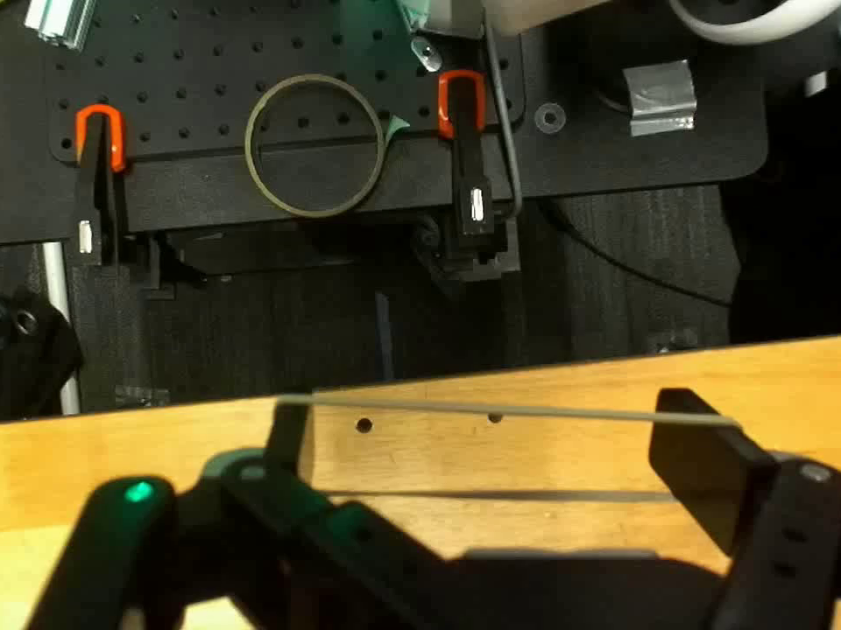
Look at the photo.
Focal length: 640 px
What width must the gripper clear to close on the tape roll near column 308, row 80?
4.0 inches
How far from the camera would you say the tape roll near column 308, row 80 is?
17.6 inches
